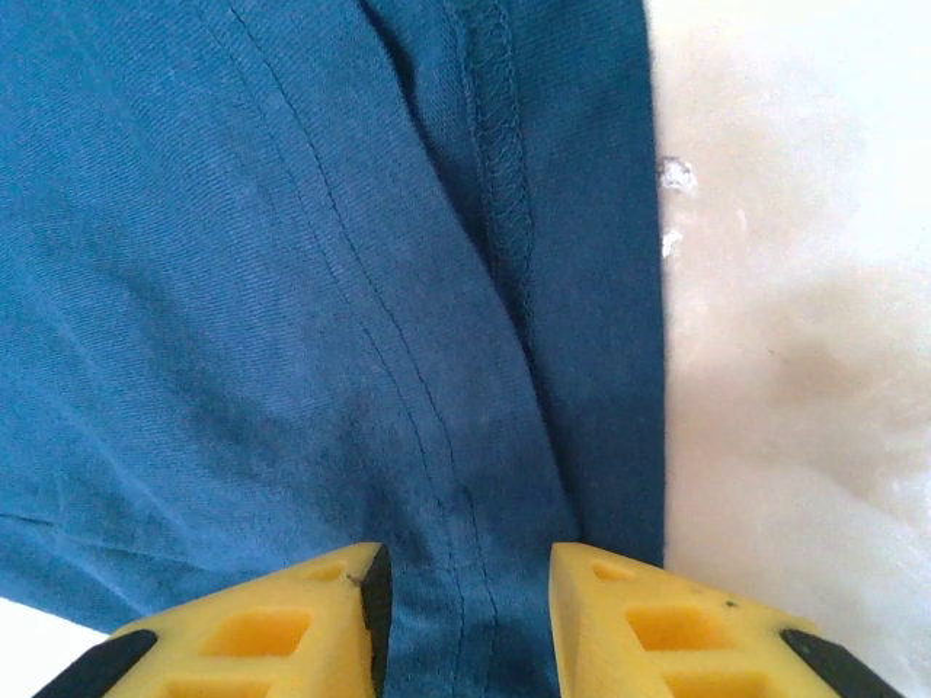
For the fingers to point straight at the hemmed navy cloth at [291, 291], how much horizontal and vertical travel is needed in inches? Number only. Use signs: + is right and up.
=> -1.3, +1.5
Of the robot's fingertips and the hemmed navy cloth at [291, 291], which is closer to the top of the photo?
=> the hemmed navy cloth at [291, 291]
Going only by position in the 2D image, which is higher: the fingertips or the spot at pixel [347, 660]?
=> the fingertips
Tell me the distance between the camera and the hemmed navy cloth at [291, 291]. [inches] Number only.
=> 4.1
